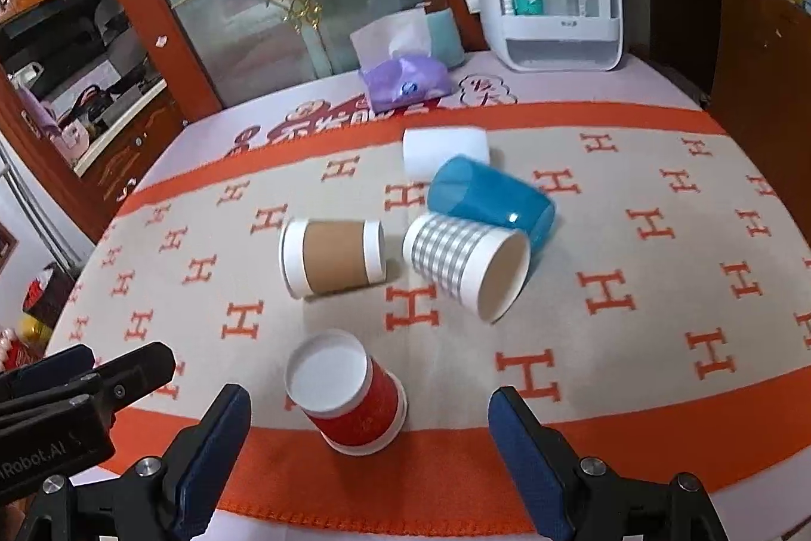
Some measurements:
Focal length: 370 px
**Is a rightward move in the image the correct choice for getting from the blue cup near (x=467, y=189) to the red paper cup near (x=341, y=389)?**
No.

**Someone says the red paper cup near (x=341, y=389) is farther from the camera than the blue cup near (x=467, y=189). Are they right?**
No.

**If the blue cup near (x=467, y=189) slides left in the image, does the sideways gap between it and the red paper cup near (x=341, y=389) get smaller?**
Yes.

